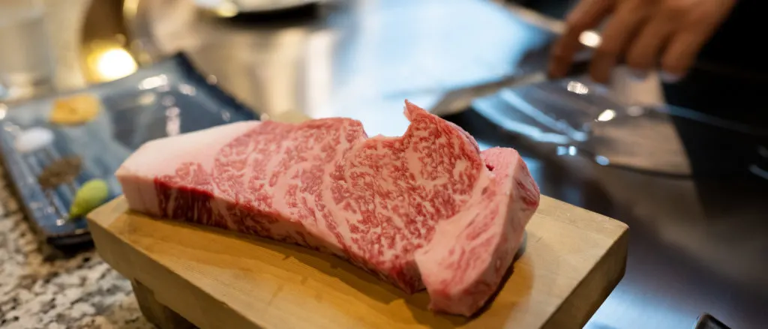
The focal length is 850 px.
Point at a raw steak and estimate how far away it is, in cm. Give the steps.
Position in the image: (353, 196)
Edge pixels: (126, 163), (525, 224)
Apparent size = sqrt((525 - 126)**2 + (224 - 163)**2) = 404 px
True size ~ 22.0 cm
Depth = focal length * true size / apparent size = 850 * 22.0 / 404 = 46.3 cm
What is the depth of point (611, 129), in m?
0.65
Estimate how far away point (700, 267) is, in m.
0.52
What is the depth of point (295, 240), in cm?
48.0
